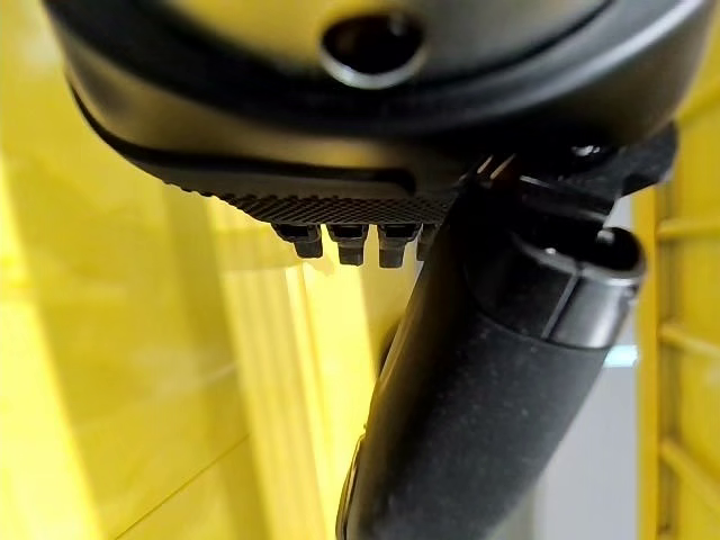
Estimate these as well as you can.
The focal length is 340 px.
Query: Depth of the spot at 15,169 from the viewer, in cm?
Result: 36.9 centimetres
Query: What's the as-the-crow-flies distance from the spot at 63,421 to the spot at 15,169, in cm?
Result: 29.4 centimetres
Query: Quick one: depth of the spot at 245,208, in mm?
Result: 82 millimetres
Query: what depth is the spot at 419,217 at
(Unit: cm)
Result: 8.3 centimetres
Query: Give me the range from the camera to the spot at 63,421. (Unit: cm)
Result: 40.2 centimetres
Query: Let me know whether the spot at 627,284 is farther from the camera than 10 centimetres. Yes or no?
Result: no
